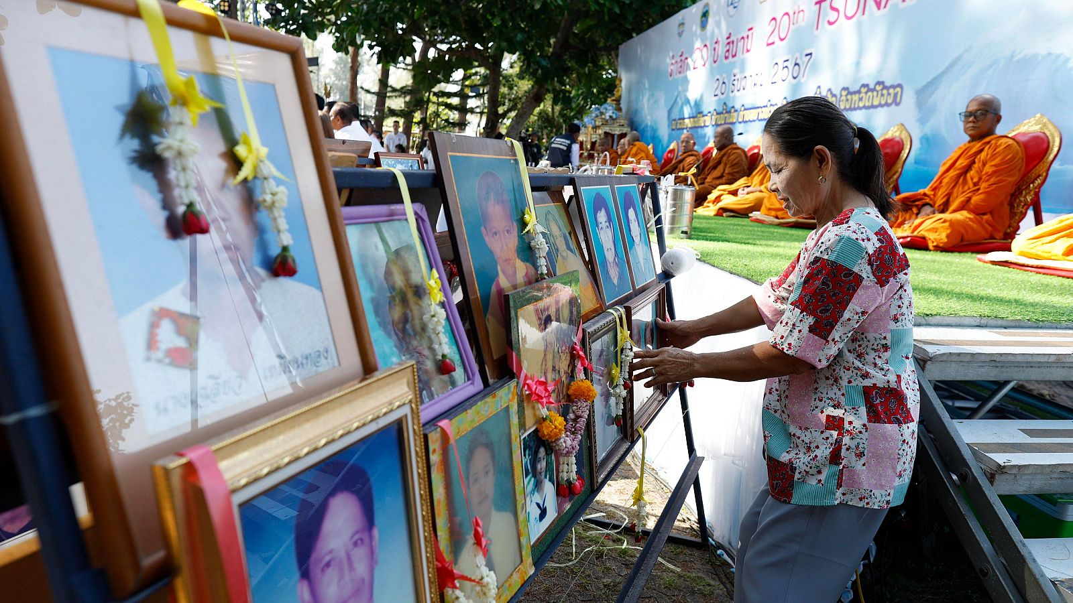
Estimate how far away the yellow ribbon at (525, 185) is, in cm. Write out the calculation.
Opposite edges: (513, 139), (533, 233)
Actual size ~ 20.8 cm
Size in the image = sqrt((533 - 513)**2 + (233 - 139)**2) = 96 px
Focal length ~ 650 px
Depth = focal length * actual size / size in the image = 650 * 20.8 / 96 = 140.8 cm
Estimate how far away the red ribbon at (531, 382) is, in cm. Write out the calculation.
Opposite edges: (509, 348), (559, 404)
Actual size ~ 13.9 cm
Size in the image = sqrt((559 - 509)**2 + (404 - 348)**2) = 75 px
Depth = focal length * actual size / size in the image = 650 * 13.9 / 75 = 120.5 cm
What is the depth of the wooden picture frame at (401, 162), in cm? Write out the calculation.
Opposite edges: (374, 160), (422, 162)
Actual size ~ 18.8 cm
Size in the image = sqrt((422 - 374)**2 + (162 - 160)**2) = 48 px
Depth = focal length * actual size / size in the image = 650 * 18.8 / 48 = 254.6 cm
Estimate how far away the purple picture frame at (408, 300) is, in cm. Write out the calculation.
Opposite edges: (373, 205), (442, 414)
Actual size ~ 35.5 cm
Size in the image = sqrt((442 - 373)**2 + (414 - 205)**2) = 220 px
Depth = focal length * actual size / size in the image = 650 * 35.5 / 220 = 104.9 cm
